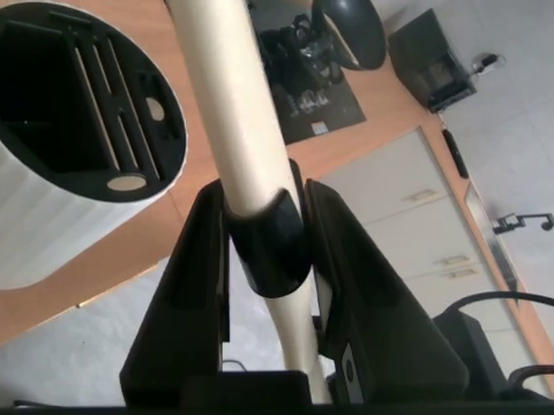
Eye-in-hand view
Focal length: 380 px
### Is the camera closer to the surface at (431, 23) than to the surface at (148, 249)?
no

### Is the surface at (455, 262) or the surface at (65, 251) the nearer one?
the surface at (65, 251)

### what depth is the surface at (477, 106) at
about 1.78 meters

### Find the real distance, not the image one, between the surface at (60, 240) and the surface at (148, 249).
about 0.21 meters

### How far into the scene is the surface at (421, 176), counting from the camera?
about 1.62 meters

